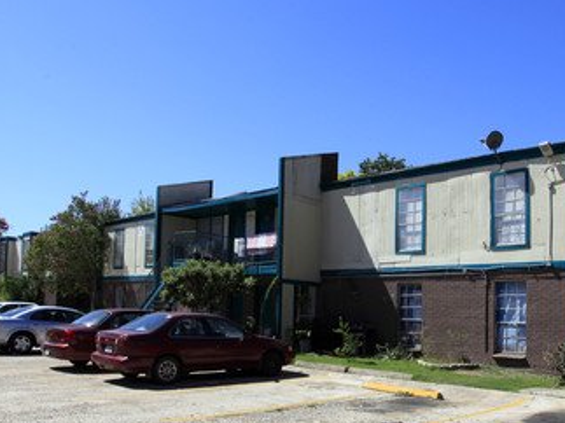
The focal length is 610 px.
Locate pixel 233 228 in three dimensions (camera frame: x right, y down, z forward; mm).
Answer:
(-2010, 747, 26084)

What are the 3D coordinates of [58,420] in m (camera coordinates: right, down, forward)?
(-2.98, 2.81, 8.27)

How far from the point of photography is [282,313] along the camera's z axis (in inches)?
792

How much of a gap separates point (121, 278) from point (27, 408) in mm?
23432

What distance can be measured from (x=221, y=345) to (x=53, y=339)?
167 inches

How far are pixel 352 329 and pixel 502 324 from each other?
4.70 m

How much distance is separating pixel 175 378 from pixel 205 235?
41.0ft

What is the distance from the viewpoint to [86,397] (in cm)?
1027

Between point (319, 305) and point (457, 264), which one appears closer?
point (457, 264)

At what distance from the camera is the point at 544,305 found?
1518cm

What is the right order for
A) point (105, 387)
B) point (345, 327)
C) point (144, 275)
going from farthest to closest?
point (144, 275) > point (345, 327) > point (105, 387)

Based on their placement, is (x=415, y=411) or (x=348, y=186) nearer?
(x=415, y=411)

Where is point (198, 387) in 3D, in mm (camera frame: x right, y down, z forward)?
(-1607, 3416, 11778)

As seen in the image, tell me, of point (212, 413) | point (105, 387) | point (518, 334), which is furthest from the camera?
point (518, 334)

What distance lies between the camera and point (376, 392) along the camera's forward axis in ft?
38.3

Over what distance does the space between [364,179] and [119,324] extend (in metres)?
9.30

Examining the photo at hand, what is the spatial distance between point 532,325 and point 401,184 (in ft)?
20.3

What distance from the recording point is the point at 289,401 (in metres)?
10.3

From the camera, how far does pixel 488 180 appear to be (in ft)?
56.0

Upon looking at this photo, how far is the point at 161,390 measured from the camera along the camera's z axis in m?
11.2

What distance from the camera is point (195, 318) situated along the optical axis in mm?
12807

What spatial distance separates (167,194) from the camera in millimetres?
27725

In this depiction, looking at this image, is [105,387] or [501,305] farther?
[501,305]
